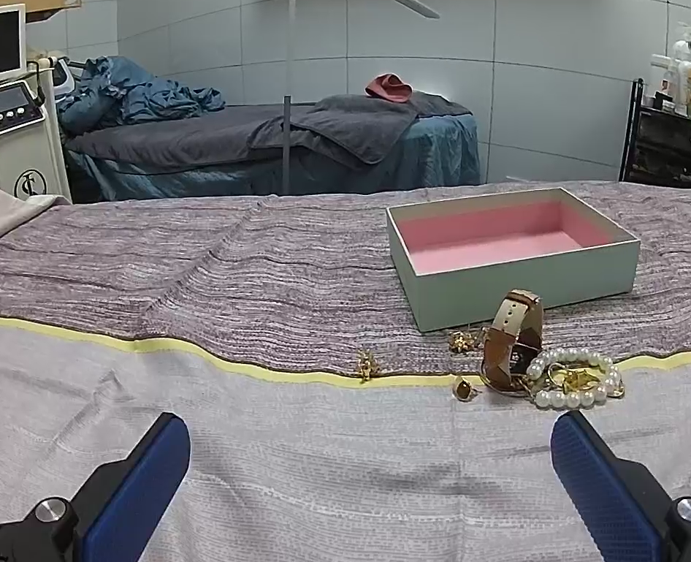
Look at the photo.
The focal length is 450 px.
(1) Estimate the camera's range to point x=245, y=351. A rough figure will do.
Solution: 0.32 meters
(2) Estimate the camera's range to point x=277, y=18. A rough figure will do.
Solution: 1.72 meters
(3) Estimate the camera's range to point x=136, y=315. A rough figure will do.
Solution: 0.36 meters
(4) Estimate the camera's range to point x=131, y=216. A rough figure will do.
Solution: 0.61 meters
